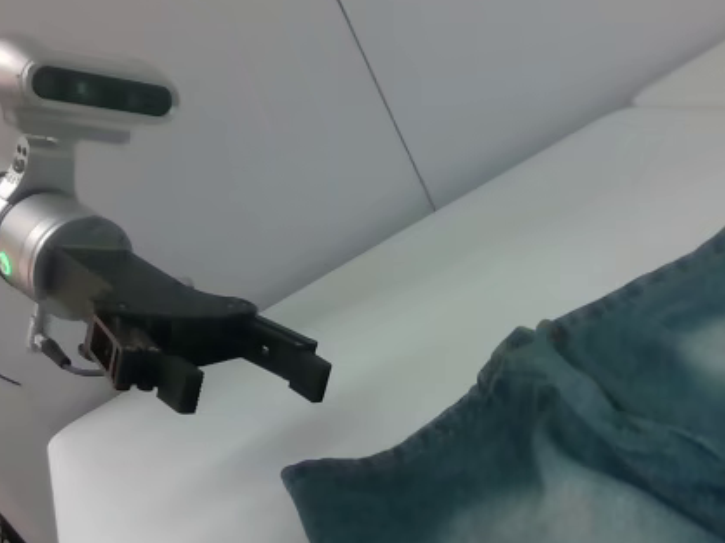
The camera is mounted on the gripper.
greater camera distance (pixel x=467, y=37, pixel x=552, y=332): Pixel x=467, y=37
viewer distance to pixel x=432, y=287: 78.7cm
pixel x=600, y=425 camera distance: 48.1cm
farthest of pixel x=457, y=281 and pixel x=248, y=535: Pixel x=457, y=281
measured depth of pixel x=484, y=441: 53.7cm
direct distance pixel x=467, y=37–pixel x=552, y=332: 44.1cm
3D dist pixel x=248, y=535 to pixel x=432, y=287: 28.2cm
